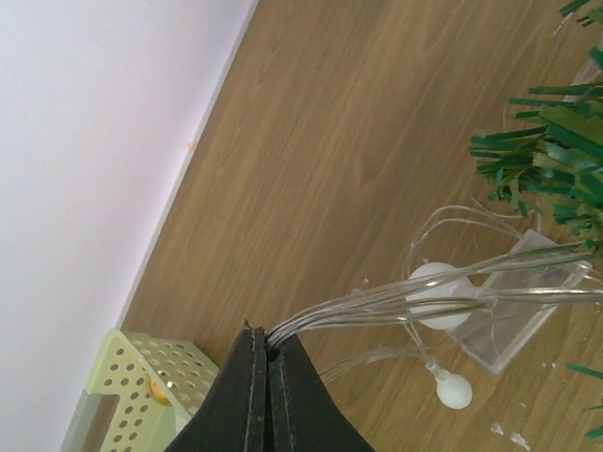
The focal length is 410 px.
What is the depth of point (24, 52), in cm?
36.2
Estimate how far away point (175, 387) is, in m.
0.298
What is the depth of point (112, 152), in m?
0.449
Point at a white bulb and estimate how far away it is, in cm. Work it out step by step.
Pixel: (453, 388)
Opposite edges: (446, 405), (461, 375)
Span in the image = sqrt((461 - 446)^2 + (405 - 375)^2) = 34 px
Physical span: about 2.0 cm
Distance from the camera = focal length * physical span / span in the image = 410 * 2.0 / 34 = 24.1 cm
